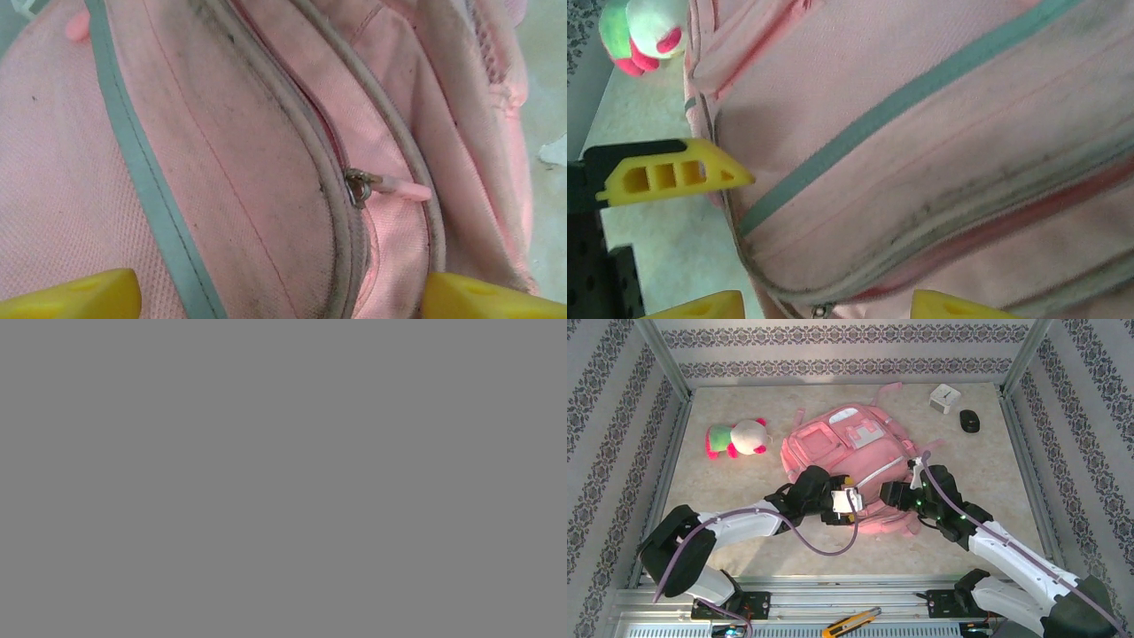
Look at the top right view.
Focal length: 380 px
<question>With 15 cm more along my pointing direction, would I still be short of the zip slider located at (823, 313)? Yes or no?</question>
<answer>no</answer>
